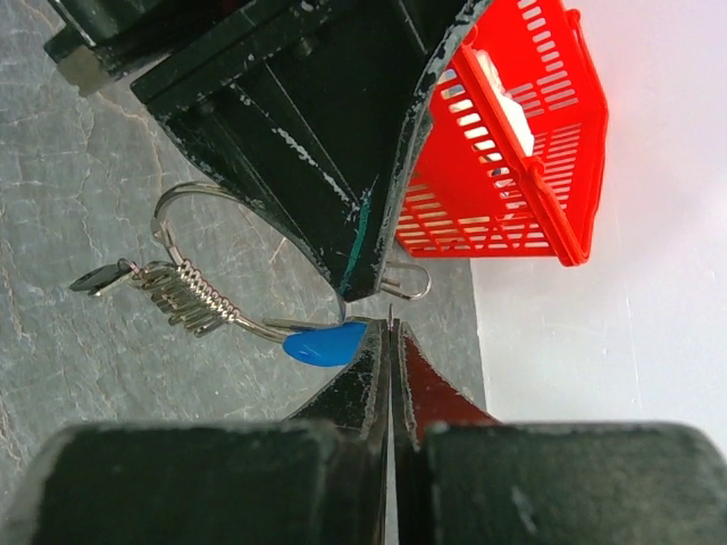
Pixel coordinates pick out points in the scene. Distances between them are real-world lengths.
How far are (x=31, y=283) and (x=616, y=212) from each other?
0.685m

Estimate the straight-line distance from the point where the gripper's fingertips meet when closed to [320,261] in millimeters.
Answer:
30

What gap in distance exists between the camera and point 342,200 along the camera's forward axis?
0.450 ft

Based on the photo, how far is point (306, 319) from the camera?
53.8 cm

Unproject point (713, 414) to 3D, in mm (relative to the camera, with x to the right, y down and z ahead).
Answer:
(457, 186, 603)

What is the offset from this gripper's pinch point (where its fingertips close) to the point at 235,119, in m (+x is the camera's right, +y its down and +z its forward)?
(-0.040, -0.056, -0.024)

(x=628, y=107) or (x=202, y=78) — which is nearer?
(x=202, y=78)

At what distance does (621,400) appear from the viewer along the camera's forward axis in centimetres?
67.5

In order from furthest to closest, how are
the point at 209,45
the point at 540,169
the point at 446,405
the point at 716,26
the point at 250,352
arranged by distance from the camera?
the point at 716,26, the point at 250,352, the point at 540,169, the point at 209,45, the point at 446,405

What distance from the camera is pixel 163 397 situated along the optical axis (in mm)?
413

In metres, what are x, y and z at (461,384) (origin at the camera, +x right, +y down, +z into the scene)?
(0.154, 0.174, 0.752)

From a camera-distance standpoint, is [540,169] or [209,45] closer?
[209,45]

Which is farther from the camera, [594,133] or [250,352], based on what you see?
[594,133]

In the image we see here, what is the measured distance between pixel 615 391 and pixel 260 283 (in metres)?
0.525

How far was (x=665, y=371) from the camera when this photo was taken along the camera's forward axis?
25.17 inches

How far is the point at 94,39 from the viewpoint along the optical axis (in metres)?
0.091

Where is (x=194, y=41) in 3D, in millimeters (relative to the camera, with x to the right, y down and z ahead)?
(-35, -48, 103)

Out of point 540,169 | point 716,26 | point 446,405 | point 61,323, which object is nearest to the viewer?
point 446,405

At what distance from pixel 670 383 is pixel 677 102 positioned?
1.251 feet

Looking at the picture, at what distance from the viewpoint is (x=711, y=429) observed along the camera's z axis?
1.985 ft

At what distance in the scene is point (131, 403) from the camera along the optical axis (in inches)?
15.56

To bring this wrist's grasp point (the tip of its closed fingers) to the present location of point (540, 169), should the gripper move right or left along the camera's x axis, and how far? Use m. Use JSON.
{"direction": "right", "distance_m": 0.158}

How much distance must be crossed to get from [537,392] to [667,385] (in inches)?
7.29

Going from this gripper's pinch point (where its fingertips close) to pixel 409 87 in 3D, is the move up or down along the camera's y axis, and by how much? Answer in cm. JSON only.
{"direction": "up", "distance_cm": 6.0}

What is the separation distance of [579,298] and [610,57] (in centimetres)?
35.4

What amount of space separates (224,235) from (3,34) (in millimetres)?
214

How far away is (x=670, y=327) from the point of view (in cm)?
63.6
